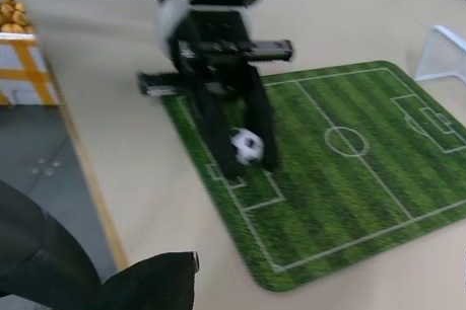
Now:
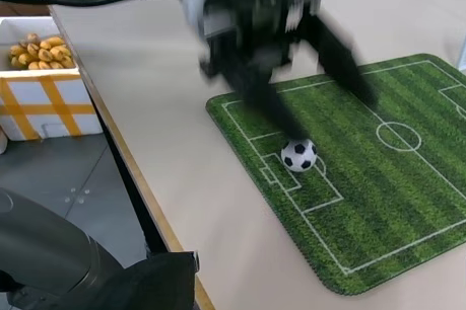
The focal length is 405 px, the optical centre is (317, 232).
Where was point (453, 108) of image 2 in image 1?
[402, 117]
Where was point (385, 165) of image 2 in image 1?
[328, 169]
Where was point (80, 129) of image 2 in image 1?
[54, 98]
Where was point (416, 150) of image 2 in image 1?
[361, 156]
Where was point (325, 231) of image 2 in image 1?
[261, 229]
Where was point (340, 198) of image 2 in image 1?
[281, 198]
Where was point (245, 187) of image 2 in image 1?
[190, 182]
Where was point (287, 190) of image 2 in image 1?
[230, 188]
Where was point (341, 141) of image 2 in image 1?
[290, 142]
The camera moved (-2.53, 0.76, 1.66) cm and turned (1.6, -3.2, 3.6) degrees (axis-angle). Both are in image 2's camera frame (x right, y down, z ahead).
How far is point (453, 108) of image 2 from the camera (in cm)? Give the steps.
Match in image 1: (402, 117)
Lens distortion: small
Without the rotation = (402, 117) rotated by (-1.6, 3.2, -3.6) degrees = (418, 122)
Disparity in x = 418 − 453 = -35 px
Pixels from centre = 418 − 317 = 101 px
Depth = (focal length × move right − pixels from centre × move ahead) / disparity = (405 × (-2.53) − 101 × 1.66) / (-35) = (-1024.65 − 167.66) / (-35) = -1192.31 / (-35) = 34.1 cm
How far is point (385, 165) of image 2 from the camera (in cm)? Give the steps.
Match in image 1: (328, 169)
Lens distortion: small
Without the rotation = (328, 169) rotated by (-1.6, 3.2, -3.6) degrees = (347, 179)
Disparity in x = 347 − 385 = -38 px
Pixels from centre = 347 − 317 = 30 px
Depth = (focal length × move right − pixels from centre × move ahead) / disparity = (405 × (-2.53) − 30 × 1.66) / (-38) = (-1024.65 − 49.8) / (-38) = -1074.45 / (-38) = 28.3 cm
